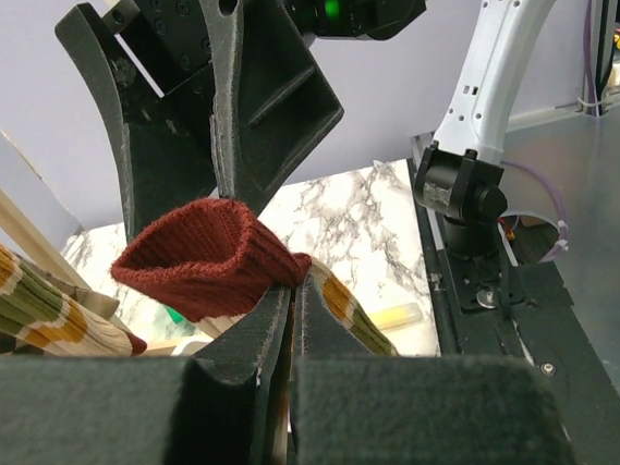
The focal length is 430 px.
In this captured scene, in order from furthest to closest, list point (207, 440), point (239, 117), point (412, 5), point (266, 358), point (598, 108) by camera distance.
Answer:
point (598, 108)
point (412, 5)
point (239, 117)
point (266, 358)
point (207, 440)

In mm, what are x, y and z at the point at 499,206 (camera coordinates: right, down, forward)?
(206, -28, 458)

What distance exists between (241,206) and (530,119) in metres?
0.748

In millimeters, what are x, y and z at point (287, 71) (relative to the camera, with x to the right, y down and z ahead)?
(-10, -69, 181)

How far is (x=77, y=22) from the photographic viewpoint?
189mm

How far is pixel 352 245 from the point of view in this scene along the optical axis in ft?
2.063

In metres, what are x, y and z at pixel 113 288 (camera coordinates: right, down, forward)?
(-0.337, 0.096, 0.736)

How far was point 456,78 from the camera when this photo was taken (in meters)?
0.728

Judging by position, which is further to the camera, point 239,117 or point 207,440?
point 239,117

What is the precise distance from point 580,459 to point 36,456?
1.407 feet

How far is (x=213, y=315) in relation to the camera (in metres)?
0.138

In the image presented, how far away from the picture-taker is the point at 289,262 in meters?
0.129

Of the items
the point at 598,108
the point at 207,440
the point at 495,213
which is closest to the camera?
the point at 207,440

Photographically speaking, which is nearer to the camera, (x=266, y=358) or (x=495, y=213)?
(x=266, y=358)

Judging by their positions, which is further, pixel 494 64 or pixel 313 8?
pixel 494 64

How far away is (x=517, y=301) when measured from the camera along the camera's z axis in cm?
46.5

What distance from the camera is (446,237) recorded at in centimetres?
53.5

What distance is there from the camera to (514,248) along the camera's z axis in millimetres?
534

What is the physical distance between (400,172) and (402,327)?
1.060ft

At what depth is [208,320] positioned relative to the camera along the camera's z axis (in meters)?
0.142

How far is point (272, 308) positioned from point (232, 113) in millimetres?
78

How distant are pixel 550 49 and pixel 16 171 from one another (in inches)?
39.11

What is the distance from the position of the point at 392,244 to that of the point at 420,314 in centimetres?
13.8
